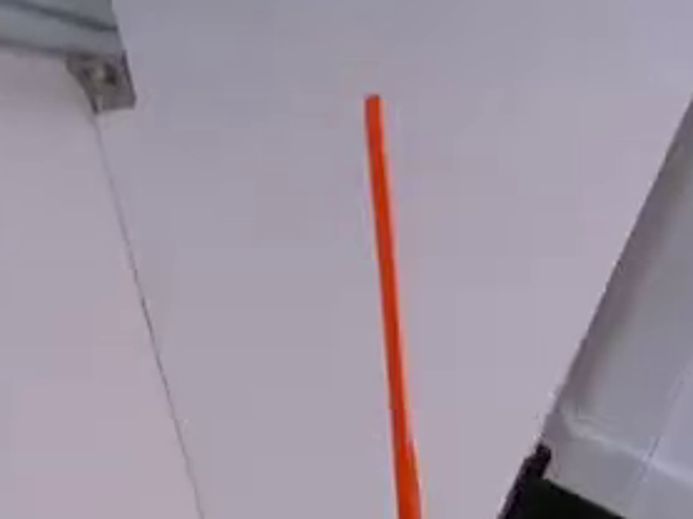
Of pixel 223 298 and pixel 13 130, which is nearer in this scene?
pixel 13 130

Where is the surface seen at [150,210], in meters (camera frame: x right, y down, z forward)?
(-0.163, -0.039, 0.842)

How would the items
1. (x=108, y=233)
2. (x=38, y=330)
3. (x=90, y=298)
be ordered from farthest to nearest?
(x=108, y=233) > (x=90, y=298) > (x=38, y=330)

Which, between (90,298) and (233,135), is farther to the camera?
(233,135)

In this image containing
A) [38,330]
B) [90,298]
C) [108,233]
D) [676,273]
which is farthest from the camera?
[108,233]

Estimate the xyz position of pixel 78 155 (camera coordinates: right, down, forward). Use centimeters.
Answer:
(-20.7, -7.9, 79.0)

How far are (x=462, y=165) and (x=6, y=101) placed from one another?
1.129 ft

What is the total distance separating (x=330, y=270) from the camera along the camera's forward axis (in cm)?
82.9

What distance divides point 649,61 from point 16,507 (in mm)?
563

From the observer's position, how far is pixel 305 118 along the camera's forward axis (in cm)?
81.6

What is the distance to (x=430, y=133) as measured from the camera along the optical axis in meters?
0.803

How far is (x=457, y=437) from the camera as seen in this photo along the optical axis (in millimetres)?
834

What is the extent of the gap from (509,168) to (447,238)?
76mm

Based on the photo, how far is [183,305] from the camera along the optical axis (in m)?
0.848

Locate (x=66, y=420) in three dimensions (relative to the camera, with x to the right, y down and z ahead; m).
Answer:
(-0.190, 0.111, 0.675)

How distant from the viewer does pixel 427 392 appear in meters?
0.831

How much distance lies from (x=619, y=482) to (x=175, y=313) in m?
0.639

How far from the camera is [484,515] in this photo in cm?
83.8

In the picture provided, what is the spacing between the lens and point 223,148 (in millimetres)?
827

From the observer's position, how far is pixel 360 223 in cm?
82.0

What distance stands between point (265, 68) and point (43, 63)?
0.169 metres

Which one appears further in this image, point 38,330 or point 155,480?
point 155,480

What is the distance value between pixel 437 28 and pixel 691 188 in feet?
1.819
